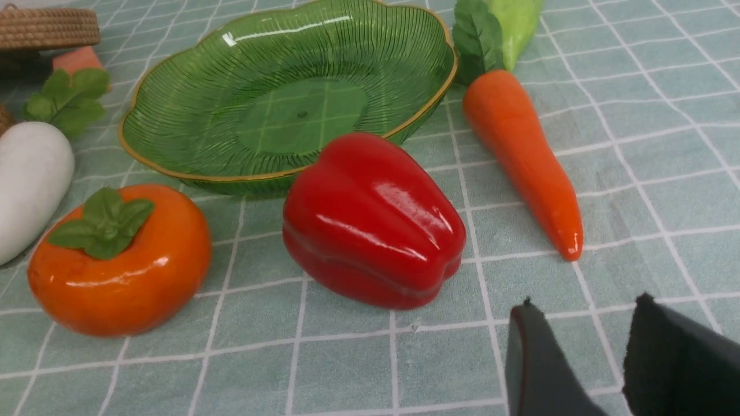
How far into the scene is the pepper near (373, 226), counting from the camera? That's 23.8 centimeters.
Let me know whether the pepper near (373, 226) exceeds 6 centimeters in width. (Y/N) Y
how far away is the plate near (322, 70) from the camera in this shot About 46.4 centimeters.
